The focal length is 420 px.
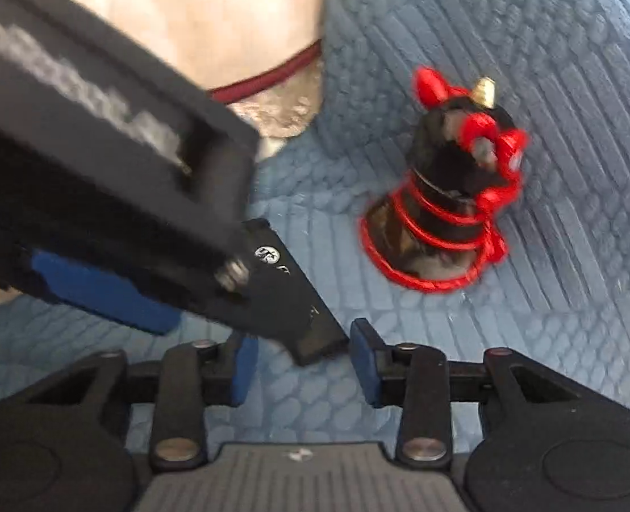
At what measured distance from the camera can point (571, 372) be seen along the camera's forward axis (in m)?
0.184

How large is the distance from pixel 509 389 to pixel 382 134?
0.702ft

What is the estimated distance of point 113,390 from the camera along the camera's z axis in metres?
0.075

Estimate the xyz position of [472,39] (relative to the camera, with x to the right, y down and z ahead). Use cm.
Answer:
(9.0, -11.9, 20.1)

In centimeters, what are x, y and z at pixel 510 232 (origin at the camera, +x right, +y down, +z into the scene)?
(12.0, -1.3, 23.8)

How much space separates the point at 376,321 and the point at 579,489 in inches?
6.25

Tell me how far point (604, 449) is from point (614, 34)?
0.199 metres

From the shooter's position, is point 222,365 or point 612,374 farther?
point 612,374

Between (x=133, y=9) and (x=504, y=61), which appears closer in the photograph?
(x=133, y=9)

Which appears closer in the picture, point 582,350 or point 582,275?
point 582,350

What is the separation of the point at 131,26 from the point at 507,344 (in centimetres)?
23.1

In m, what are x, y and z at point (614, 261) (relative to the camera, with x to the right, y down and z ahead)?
(0.179, 0.008, 0.204)

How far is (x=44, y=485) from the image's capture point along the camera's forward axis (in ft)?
0.139

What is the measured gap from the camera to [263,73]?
0.673 ft

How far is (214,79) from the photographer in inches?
7.35

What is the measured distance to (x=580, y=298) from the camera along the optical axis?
21.4cm

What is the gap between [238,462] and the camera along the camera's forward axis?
0.056 m

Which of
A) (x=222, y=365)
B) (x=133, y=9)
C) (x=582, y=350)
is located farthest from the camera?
(x=582, y=350)

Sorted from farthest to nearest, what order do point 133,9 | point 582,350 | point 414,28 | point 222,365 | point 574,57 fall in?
point 414,28, point 582,350, point 574,57, point 133,9, point 222,365

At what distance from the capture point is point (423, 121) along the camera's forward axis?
0.623ft

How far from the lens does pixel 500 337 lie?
200mm

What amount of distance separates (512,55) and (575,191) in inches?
3.33

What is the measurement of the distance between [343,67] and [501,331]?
0.582ft
